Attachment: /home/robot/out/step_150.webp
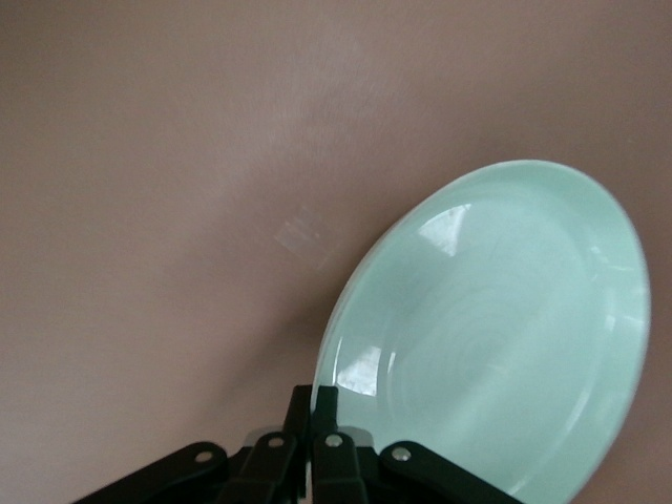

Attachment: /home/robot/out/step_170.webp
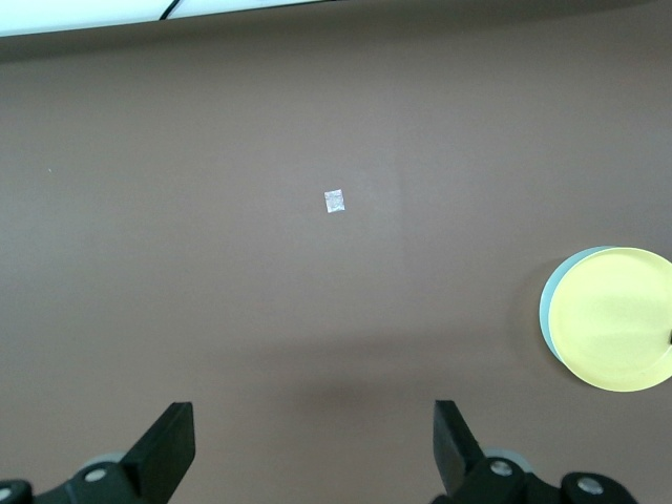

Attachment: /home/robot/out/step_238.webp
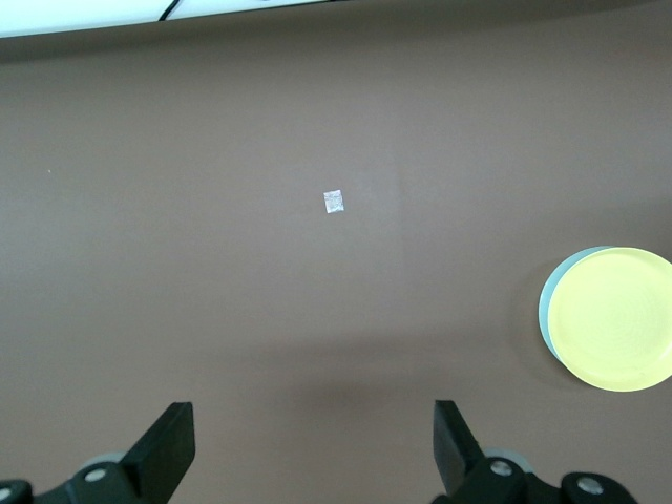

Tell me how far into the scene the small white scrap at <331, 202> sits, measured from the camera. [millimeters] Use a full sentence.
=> The small white scrap at <331, 202> has a depth from the camera of 565 mm.
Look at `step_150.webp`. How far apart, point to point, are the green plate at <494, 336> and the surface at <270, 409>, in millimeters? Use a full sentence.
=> As the crow flies, the green plate at <494, 336> to the surface at <270, 409> is 132 mm.
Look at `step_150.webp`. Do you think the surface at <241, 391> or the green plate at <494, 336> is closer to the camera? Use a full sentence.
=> Comparing the surface at <241, 391> and the green plate at <494, 336>, the smaller distance from the camera belongs to the green plate at <494, 336>.
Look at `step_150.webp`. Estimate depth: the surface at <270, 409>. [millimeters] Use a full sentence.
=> The surface at <270, 409> lies at roughly 237 mm from the camera.
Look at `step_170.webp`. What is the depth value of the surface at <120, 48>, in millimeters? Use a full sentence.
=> As far as I can tell, the surface at <120, 48> is 580 mm from the camera.
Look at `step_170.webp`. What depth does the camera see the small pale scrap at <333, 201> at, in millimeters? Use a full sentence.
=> The small pale scrap at <333, 201> appears at a camera distance of 564 mm.
